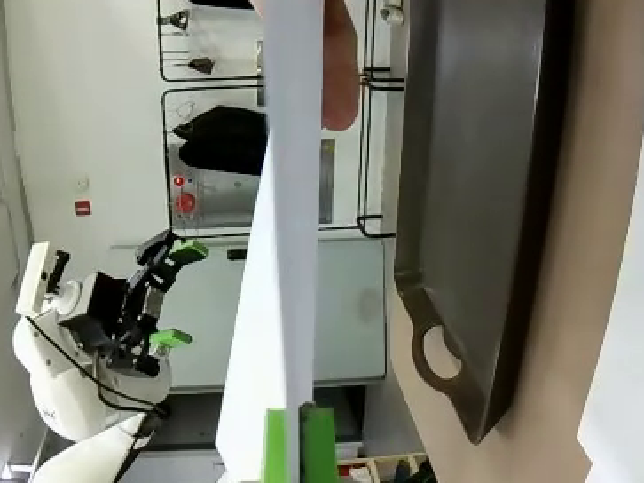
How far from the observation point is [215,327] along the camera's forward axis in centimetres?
470.7

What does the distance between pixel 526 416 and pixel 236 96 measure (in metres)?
3.712

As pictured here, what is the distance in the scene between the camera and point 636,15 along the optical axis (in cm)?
29.5

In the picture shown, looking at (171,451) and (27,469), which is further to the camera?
(171,451)

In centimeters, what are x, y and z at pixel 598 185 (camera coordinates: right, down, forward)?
(16.3, -3.3, 35.2)

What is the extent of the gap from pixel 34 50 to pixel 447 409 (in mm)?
3905

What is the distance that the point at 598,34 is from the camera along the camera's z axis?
33.4 centimetres

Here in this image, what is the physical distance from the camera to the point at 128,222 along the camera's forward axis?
169.80 inches

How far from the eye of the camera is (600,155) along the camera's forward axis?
34.9 centimetres

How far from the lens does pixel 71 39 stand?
371.0 centimetres

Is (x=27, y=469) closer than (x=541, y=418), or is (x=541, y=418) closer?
(x=541, y=418)

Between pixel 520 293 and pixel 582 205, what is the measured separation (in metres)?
0.085

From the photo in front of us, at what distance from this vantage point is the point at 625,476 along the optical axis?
32.1 cm

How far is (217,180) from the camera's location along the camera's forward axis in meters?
4.248

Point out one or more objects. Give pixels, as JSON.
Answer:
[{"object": "white sheet", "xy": [288, 160]}]

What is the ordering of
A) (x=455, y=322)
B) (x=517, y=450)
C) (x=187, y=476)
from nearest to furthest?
(x=517, y=450) → (x=455, y=322) → (x=187, y=476)

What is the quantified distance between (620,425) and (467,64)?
335mm

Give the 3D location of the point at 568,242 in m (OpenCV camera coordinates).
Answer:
(0.159, 0.000, 0.392)
